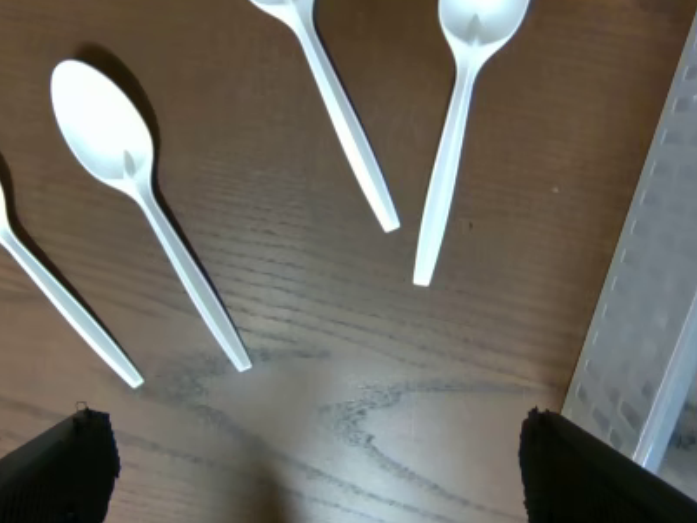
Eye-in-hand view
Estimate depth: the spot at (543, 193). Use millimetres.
The spot at (543, 193) sits about 267 millimetres away.
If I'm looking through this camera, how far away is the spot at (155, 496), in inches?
Depth: 12.1 inches.
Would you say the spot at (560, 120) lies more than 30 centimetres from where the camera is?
no
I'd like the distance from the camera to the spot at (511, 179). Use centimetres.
Estimated at 26.5 centimetres.
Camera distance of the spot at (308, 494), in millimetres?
The camera is 307 millimetres from the spot at (308, 494).
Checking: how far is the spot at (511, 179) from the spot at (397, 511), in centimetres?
Roughly 18.4 centimetres in a straight line.
